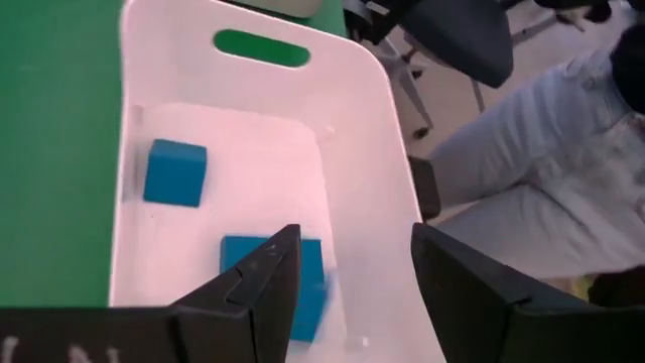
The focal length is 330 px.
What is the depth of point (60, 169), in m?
0.16
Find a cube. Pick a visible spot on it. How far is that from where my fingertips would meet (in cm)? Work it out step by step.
Where the fingertips would meet: at (355, 241), depth ≈ 11.0 cm
Cube: at (173, 172), depth ≈ 17.3 cm
Ahead = object depth − fingertip depth = 17.3 − 11.0 = 6.3 cm
Right of the fingertips ≈ -9.1 cm
Down from the fingertips ≈ -2.5 cm
Total distance = √(ahead² + right² + down²) = √(6.3² + (-9.1)² + (-2.5)²) = 11.3 cm
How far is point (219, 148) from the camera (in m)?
0.20
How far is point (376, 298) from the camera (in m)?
0.19
